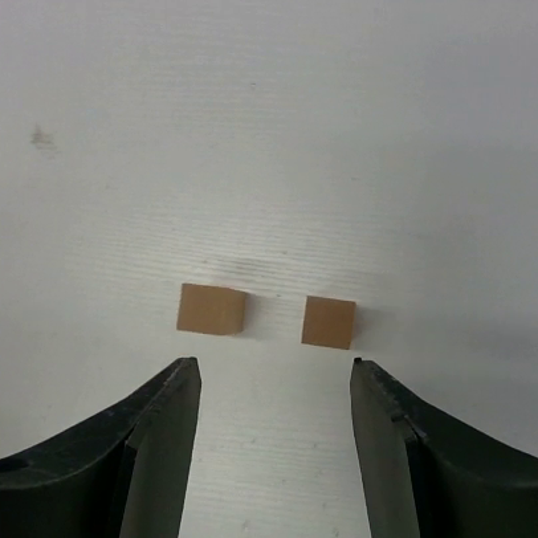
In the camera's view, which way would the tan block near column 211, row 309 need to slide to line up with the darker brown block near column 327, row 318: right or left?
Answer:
right
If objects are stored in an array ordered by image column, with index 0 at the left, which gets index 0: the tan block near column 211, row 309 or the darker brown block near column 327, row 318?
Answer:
the tan block
